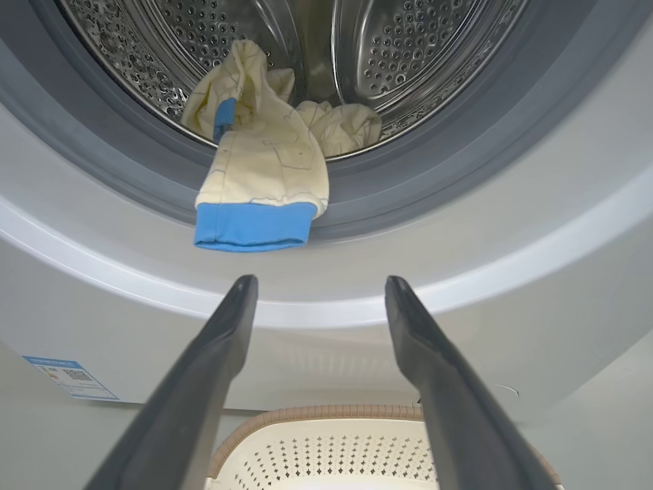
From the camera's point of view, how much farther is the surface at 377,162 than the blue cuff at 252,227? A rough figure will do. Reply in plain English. Measured from the camera, the surface at 377,162 sits behind the blue cuff at 252,227 by 4 centimeters.
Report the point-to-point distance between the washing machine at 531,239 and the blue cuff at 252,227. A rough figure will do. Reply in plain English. Measured point to point, the washing machine at 531,239 and the blue cuff at 252,227 are 18 centimeters apart.
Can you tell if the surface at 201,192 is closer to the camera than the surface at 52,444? yes
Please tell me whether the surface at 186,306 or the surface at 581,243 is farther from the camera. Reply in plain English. Of the pair the surface at 186,306 and the surface at 581,243, the one farther out is the surface at 186,306.
